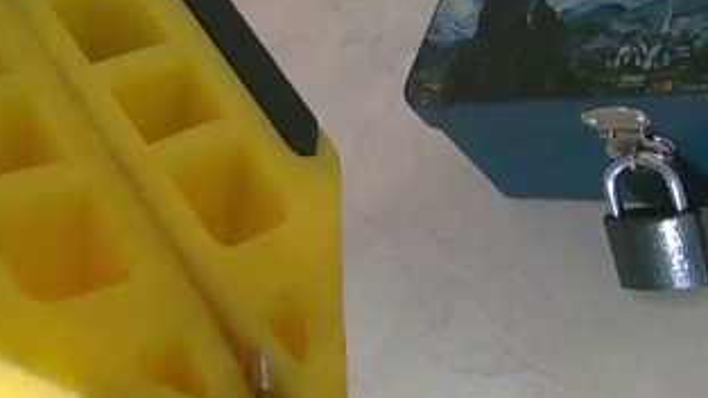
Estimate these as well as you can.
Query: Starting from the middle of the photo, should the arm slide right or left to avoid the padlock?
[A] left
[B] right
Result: [A] left
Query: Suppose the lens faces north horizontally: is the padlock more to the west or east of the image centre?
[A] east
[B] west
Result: [A] east
